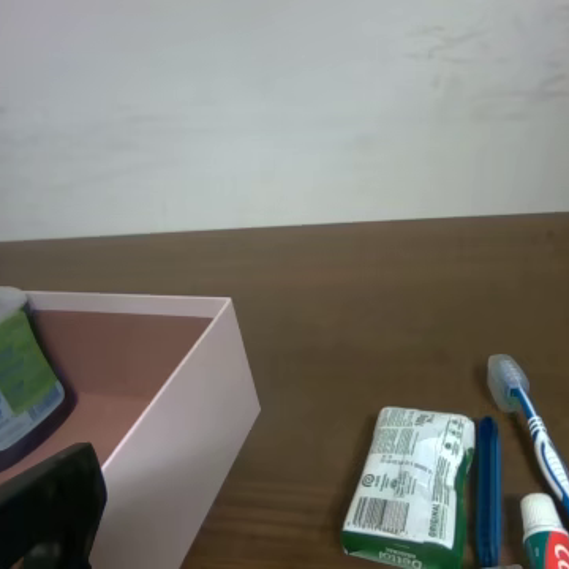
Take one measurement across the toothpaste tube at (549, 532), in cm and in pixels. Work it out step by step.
Actual size ~ 1.9 cm
Edge pixels: (524, 541), (563, 528)
Size in the image = sqrt((563 - 524)**2 + (541 - 528)**2) = 41 px
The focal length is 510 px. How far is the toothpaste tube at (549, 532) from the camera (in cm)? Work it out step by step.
Depth = focal length * actual size / size in the image = 510 * 1.9 / 41 = 23.6 cm
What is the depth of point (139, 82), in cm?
57.9
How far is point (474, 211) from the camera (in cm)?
60.9
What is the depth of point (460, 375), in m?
0.369
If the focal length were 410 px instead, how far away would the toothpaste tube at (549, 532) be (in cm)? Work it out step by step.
Depth = focal length * actual size / size in the image = 410 * 1.9 / 41 = 19.0 cm
